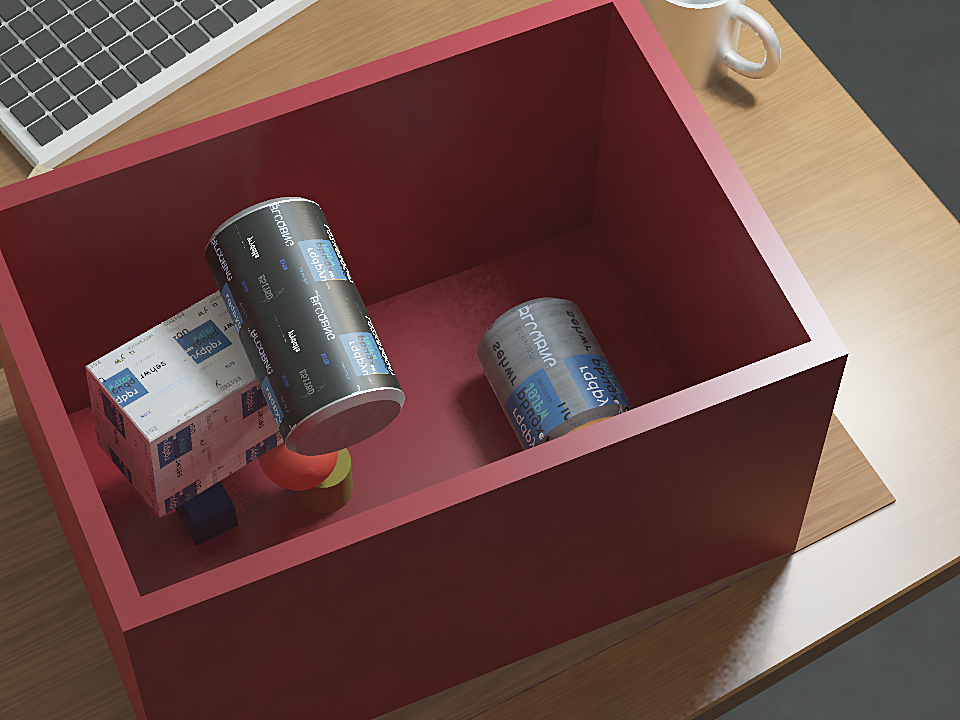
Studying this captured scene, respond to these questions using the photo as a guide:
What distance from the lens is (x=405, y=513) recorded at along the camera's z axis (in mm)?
1179

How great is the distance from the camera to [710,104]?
1.58 m

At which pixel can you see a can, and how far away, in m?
(303,326), 1.249 m

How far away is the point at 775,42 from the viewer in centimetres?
152.6

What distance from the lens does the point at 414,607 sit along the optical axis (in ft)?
4.14

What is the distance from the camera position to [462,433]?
144.9 cm

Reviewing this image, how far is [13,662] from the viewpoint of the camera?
4.512ft

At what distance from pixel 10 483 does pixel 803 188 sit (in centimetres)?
51.9

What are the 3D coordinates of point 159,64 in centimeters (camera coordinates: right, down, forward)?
(-20.4, -18.8, 157.3)

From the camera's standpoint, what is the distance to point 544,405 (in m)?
1.39

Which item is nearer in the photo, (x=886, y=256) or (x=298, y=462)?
(x=298, y=462)

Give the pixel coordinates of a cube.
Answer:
(208, 514)

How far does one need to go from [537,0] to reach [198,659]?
591 millimetres

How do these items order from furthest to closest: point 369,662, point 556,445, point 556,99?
point 556,99
point 369,662
point 556,445

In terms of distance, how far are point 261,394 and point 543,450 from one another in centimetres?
18.4

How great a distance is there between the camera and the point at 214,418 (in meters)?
1.29

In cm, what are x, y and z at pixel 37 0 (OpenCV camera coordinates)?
(-28.5, -23.2, 159.4)

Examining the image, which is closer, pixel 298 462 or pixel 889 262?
pixel 298 462

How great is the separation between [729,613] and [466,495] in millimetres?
272
